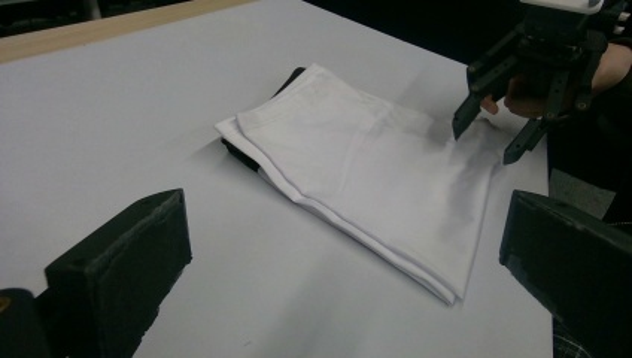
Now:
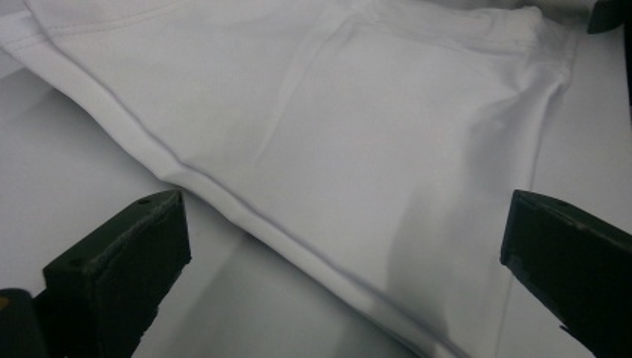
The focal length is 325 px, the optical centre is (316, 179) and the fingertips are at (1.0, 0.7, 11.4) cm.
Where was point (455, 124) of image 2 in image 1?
[440, 183]
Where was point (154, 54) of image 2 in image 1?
[280, 139]
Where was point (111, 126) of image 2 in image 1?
[267, 174]
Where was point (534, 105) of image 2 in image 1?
[483, 173]
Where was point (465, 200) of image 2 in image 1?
[449, 221]
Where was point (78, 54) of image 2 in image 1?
[253, 139]
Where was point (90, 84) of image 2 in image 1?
[259, 153]
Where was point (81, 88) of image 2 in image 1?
[256, 155]
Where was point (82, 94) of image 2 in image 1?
[256, 159]
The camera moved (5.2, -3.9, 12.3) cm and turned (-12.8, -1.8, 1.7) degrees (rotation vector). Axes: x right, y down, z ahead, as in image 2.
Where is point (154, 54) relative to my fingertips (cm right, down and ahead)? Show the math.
Match in image 1: (280, 139)
Lens distortion: small
Without the rotation = (280, 139) rotated by (12.8, 1.8, -1.7) degrees = (286, 63)
Parallax in x = 286 − 154 = 132 px
Pixels from centre = 286 − 316 = -30 px
Depth = (focal length × move right − pixels from centre × move ahead) ÷ parallax = (325 × 5.2 − (-30) × 12.3) ÷ 132 = (1690 − (-369)) ÷ 132 = 2059 ÷ 132 = 15.6 cm
Right of the camera = (x − centre x) × depth ÷ focal length = (154 − 316) × 15.6 ÷ 325 = -7.8 cm
Down from the camera = (y − centre y) × depth ÷ focal length = (54 − 179) × 15.6 ÷ 325 = -6.0 cm
Offset = (right, down, depth) − fingertips = (-7.8, -6.0, 15.6) − (1.0, 0.7, 11.4) = (-8.8, -6.7, 4.2) cm
Between the fingers? no
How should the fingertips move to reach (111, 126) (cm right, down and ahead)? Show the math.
Match in image 1: (267, 174)
Lens distortion: small
Without the rotation = (267, 174) rotated by (12.8, 1.8, -1.7) degrees = (275, 101)
Parallax in x = 275 − 111 = 164 px
Pixels from centre = 275 − 316 = -41 px
Depth = (focal length × move right − pixels from centre × move ahead) ÷ parallax = (325 × 5.2 − (-41) × 12.3) ÷ 164 = (1690 − (-504.3)) ÷ 164 = 2194.3 ÷ 164 = 13.4 cm
Right of the camera = (x − centre x) × depth ÷ focal length = (111 − 316) × 13.4 ÷ 325 = -8.5 cm
Down from the camera = (y − centre y) × depth ÷ focal length = (126 − 179) × 13.4 ÷ 325 = -2.2 cm
Offset = (right, down, depth) − fingertips = (-8.5, -2.2, 13.4) − (1.0, 0.7, 11.4) = (-9.5, -2.9, 2.0) cm
Between the fingers? no
